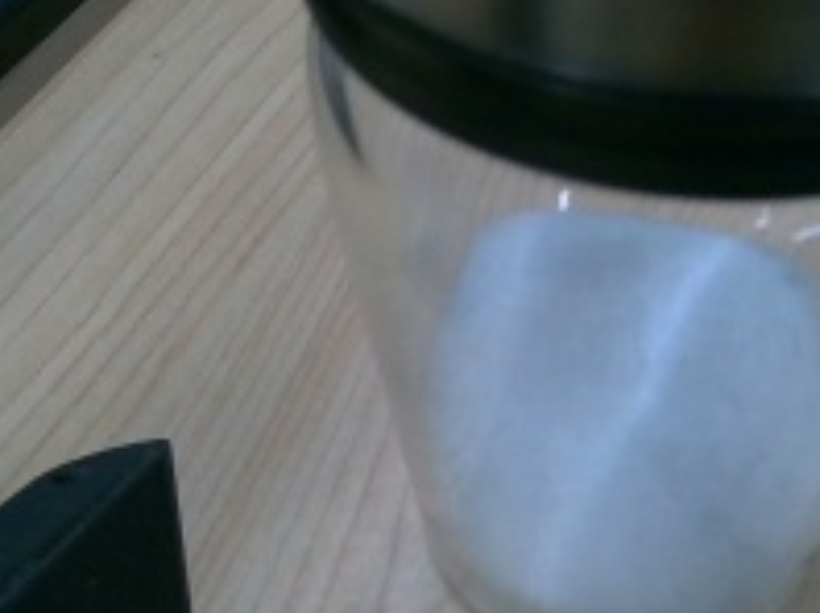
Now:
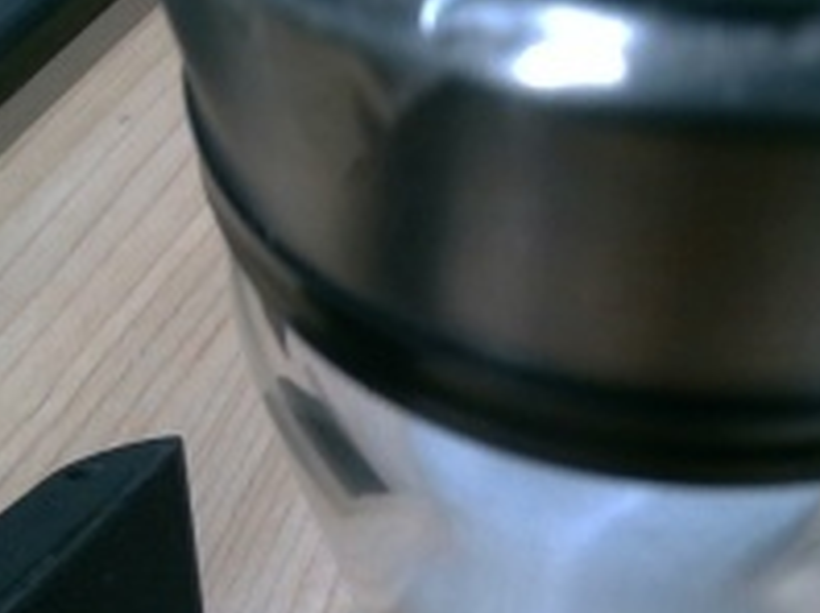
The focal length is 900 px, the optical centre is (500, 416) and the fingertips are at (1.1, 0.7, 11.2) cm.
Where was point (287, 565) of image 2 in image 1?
[328, 452]
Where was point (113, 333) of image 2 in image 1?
[155, 250]
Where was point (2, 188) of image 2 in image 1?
[43, 121]
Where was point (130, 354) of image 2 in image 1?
[172, 268]
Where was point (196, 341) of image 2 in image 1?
[236, 255]
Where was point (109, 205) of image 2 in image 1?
[148, 132]
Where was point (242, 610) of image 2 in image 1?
[285, 493]
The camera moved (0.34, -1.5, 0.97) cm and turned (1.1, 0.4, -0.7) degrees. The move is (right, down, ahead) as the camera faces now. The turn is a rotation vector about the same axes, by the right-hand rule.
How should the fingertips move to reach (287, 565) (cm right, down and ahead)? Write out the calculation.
In image 1: (328, 452)
Lens distortion: small
Without the rotation = (328, 452) rotated by (-1.1, -0.4, 0.7) degrees = (321, 467)
Shift in y = 467 - 565 = -98 px
Pixels from centre = 467 - 416 = 51 px
Depth = (focal length · move down - pixels from centre · move ahead) / shift = (900 · (-1.5) - 51 · 0.97) / (-98) = (-1350 - 49.47) / (-98) = -1399.47 / (-98) = 14.3 cm
Right of the camera = (x - centre x) · depth / focal length = (287 - 500) · 14.3 / 900 = -3.4 cm
Down from the camera = (y - centre y) · depth / focal length = (565 - 416) · 14.3 / 900 = 2.4 cm
From the fingertips = (right, down, depth) - fingertips = (-3.4, 2.4, 14.3) - (1.1, 0.7, 11.2) = (-4.5, 1.7, 3.1) cm
Would closing now pinch that exact spot? no
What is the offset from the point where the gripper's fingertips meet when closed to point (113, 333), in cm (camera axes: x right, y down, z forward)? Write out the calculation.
In image 1: (155, 250)
Lens distortion: small
Without the rotation = (155, 250) rotated by (-1.1, -0.4, 0.7) degrees = (151, 263)
Shift in y = 263 - 333 = -70 px
Pixels from centre = 263 - 416 = -153 px
Depth = (focal length · move down - pixels from centre · move ahead) / shift = (900 · (-1.5) - (-153) · 0.97) / (-70) = (-1350 - (-148.41)) / (-70) = -1201.59 / (-70) = 17.2 cm
Right of the camera = (x - centre x) · depth / focal length = (113 - 500) · 17.2 / 900 = -7.4 cm
Down from the camera = (y - centre y) · depth / focal length = (333 - 416) · 17.2 / 900 = -1.6 cm
From the fingertips = (right, down, depth) - fingertips = (-7.4, -1.6, 17.2) - (1.1, 0.7, 11.2) = (-8.5, -2.3, 6.0) cm
Would closing now pinch that exact spot? no
